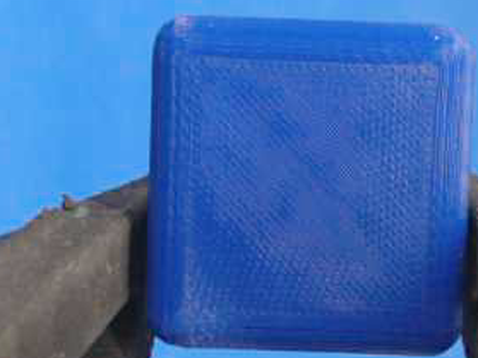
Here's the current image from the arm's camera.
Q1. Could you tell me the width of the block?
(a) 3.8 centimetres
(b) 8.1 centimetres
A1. a

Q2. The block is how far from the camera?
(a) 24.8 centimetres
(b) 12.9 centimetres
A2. b

